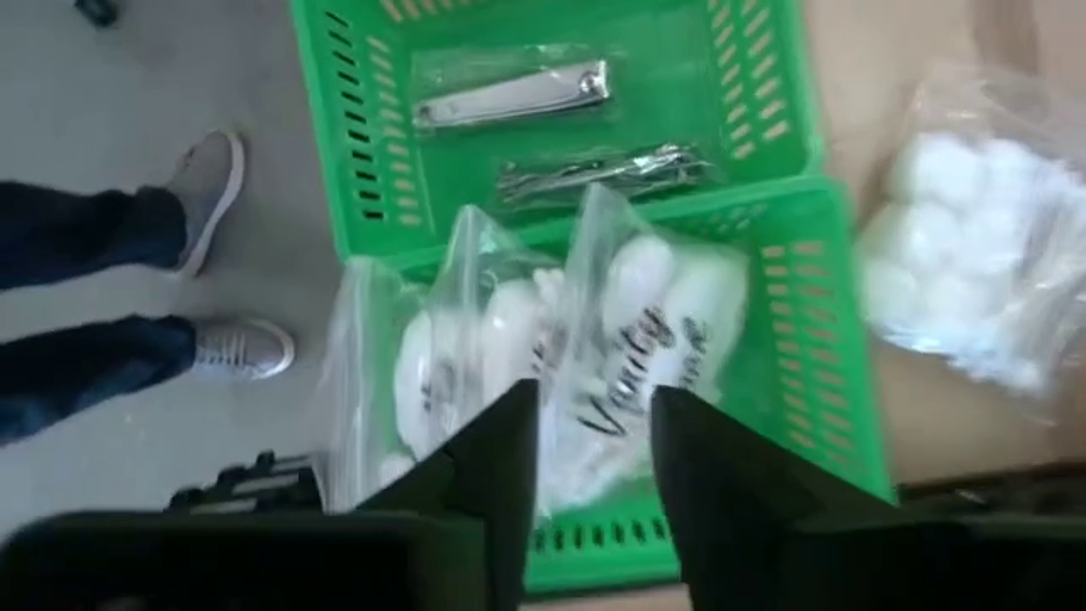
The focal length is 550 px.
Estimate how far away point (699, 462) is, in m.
0.076
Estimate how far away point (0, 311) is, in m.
1.068
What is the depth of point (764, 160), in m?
0.185
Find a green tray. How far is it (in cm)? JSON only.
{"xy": [710, 70], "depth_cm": 21.0}
